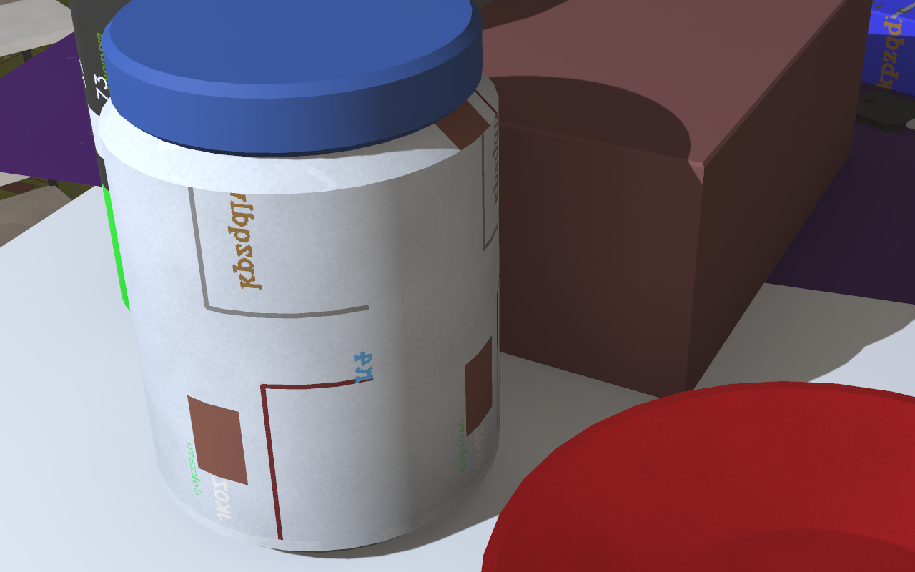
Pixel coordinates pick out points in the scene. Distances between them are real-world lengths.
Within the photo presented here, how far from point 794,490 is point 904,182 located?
7.33 inches

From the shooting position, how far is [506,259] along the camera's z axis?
35.5 cm

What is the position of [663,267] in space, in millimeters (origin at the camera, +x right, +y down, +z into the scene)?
(51, -5, 332)

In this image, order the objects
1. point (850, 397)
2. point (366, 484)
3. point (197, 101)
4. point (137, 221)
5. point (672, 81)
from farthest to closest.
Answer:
point (672, 81) → point (850, 397) → point (366, 484) → point (137, 221) → point (197, 101)

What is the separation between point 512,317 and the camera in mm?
363

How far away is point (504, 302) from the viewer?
36.2 centimetres

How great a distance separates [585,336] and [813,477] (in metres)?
0.073

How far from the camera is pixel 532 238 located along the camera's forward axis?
0.347 meters

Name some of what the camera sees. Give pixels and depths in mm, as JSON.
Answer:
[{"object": "jar", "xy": [309, 258], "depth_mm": 257}]

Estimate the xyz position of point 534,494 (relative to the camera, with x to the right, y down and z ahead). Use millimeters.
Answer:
(17, 45, 288)

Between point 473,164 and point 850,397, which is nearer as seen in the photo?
point 473,164

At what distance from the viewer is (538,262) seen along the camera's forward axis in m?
0.350

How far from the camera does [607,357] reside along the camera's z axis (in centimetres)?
35.4

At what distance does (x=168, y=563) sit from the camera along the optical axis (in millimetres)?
303

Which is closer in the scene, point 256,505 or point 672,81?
point 256,505

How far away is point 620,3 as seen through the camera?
0.409m

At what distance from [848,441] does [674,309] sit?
0.054 metres

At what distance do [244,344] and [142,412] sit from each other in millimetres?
95
